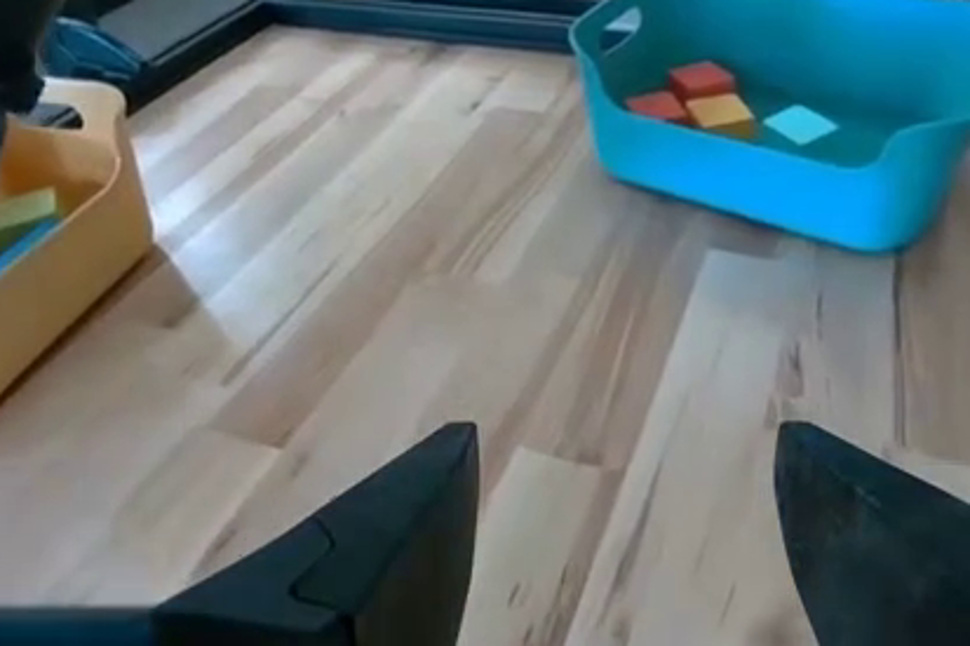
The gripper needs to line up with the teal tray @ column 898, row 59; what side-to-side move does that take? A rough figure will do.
18 cm right
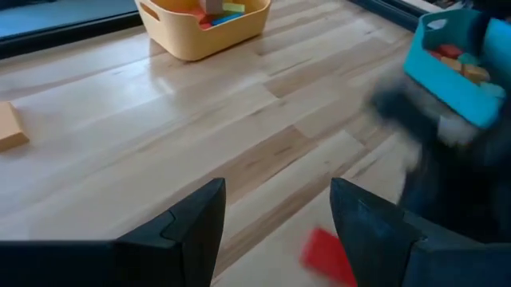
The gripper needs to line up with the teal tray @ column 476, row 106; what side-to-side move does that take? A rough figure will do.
28 cm right
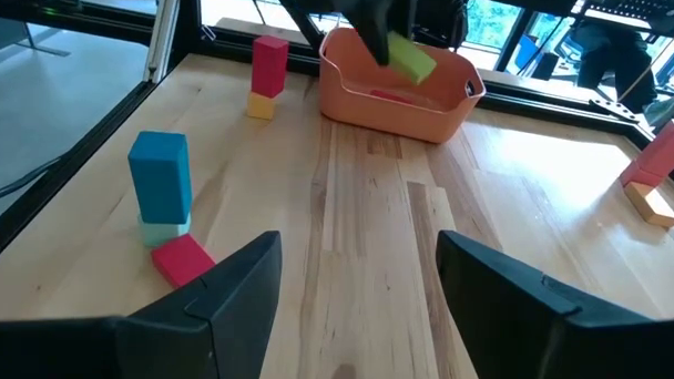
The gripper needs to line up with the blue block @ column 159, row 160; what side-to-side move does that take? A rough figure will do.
12 cm left
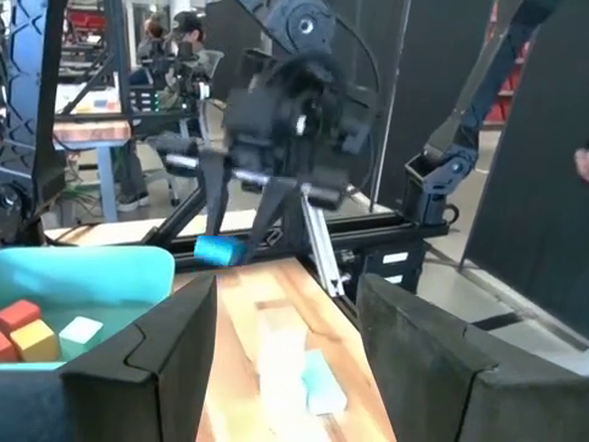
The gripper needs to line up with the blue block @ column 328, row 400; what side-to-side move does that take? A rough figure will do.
5 cm right
